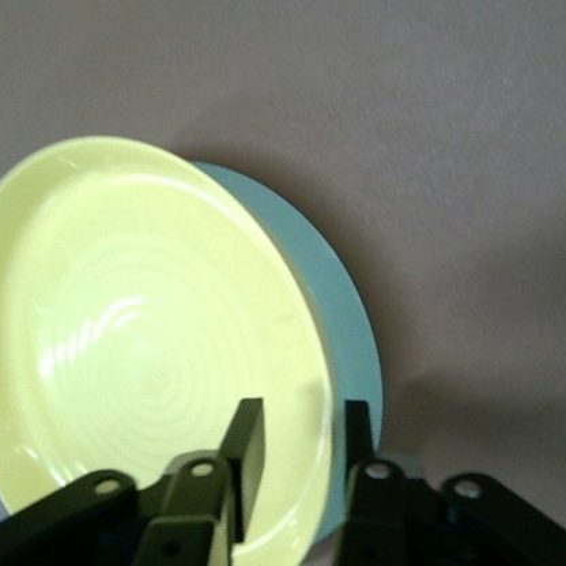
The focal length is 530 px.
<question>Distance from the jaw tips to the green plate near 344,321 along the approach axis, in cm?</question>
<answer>3.5 cm.</answer>
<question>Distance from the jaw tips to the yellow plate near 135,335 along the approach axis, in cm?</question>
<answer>7.6 cm.</answer>
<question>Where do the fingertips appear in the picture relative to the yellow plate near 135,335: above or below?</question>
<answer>Below.</answer>
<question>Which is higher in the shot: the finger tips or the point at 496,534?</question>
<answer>The finger tips.</answer>
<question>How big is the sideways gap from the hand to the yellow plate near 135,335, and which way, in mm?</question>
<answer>Left 81 mm.</answer>
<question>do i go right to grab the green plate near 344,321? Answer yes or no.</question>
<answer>Yes.</answer>
